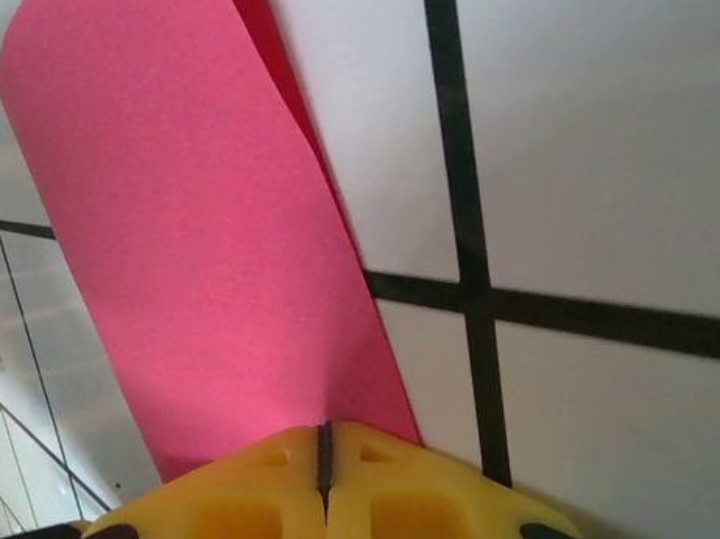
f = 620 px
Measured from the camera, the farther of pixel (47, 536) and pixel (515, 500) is pixel (47, 536).
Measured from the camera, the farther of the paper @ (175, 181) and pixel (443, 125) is the paper @ (175, 181).
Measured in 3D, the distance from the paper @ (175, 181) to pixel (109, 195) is 3 centimeters.
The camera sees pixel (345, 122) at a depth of 7 centimeters.
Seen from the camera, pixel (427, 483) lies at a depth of 7 centimeters.
